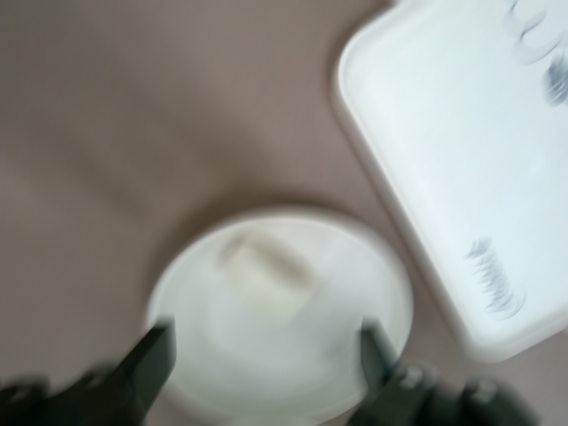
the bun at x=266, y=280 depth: 0.257 m
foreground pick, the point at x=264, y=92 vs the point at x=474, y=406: the point at x=474, y=406
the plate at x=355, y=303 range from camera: 0.278 m
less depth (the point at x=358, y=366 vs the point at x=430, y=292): the point at x=358, y=366
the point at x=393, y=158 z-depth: 0.240 m
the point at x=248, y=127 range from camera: 0.227 m
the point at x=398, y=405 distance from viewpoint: 0.094 m
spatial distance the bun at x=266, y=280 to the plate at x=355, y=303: 0.077 m
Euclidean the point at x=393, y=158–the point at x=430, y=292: 0.124 m
